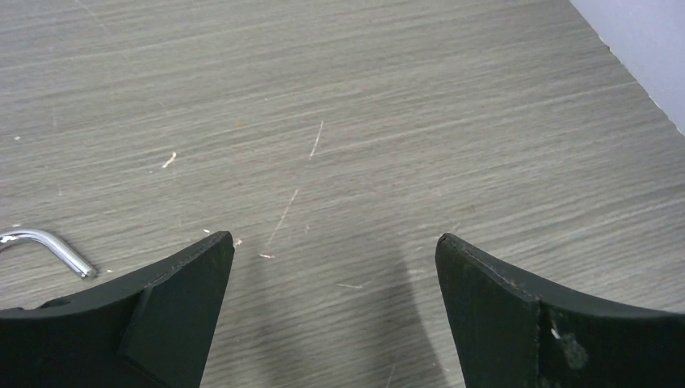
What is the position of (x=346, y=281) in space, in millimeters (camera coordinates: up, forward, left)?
(-44, 183, -5)

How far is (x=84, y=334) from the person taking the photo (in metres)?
0.063

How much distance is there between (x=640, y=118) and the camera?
23.5 centimetres

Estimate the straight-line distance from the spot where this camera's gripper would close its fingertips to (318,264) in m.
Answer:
0.042

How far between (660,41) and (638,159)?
3.76 inches

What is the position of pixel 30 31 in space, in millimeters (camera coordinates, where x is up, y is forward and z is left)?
(128, 265, 235)

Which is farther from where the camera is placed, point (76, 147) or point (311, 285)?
point (76, 147)

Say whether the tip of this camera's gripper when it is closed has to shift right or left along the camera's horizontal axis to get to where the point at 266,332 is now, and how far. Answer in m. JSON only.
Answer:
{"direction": "left", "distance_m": 0.032}

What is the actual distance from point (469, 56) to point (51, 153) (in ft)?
0.952

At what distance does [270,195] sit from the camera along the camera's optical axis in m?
0.205

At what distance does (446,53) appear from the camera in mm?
259

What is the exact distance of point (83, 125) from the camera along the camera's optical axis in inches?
8.88

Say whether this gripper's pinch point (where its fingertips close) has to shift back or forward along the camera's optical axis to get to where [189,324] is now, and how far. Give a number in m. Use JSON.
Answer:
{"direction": "back", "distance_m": 0.042}

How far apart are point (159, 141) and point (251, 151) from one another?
6.0 cm

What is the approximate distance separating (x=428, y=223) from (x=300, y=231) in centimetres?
7.3

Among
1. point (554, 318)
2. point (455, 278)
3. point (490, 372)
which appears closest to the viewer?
point (554, 318)

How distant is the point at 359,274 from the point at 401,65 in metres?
0.156

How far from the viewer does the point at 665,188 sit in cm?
21.1

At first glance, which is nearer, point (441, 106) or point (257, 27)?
point (441, 106)

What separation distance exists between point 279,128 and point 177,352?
0.508 ft

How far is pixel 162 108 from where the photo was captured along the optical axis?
0.233 meters

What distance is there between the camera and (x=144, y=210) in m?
0.200

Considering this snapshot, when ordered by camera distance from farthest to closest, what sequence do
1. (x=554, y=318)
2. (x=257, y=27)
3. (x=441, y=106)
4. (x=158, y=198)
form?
(x=257, y=27) > (x=441, y=106) > (x=158, y=198) > (x=554, y=318)

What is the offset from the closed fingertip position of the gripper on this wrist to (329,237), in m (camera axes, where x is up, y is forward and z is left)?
(-0.003, 0.044, 0.002)

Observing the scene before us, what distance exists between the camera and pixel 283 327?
173 mm

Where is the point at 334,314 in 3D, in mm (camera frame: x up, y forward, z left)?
(-58, 176, 2)

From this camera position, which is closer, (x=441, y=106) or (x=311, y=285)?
(x=311, y=285)
